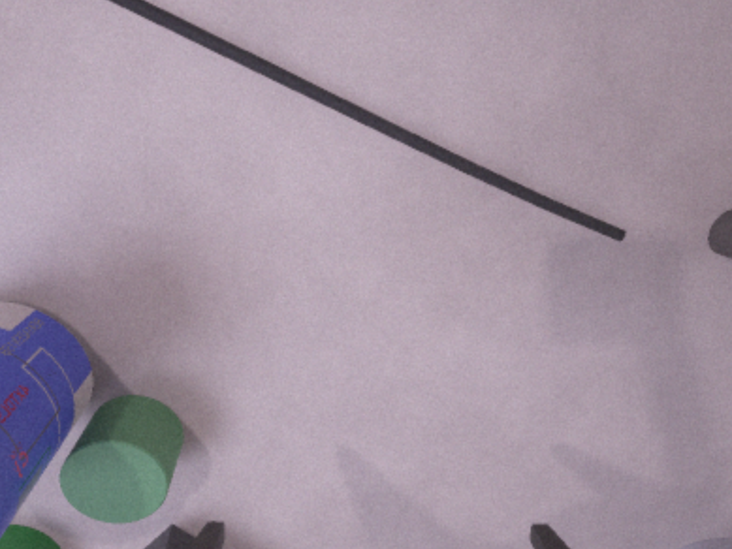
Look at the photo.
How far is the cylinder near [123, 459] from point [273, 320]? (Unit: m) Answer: 0.083 meters
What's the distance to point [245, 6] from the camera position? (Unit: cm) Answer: 19.6 centimeters
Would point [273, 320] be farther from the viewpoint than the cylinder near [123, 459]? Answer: yes
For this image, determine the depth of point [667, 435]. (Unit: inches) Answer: 11.1 inches
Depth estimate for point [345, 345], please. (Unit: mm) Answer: 240 millimeters
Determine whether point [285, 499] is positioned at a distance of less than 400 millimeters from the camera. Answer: yes
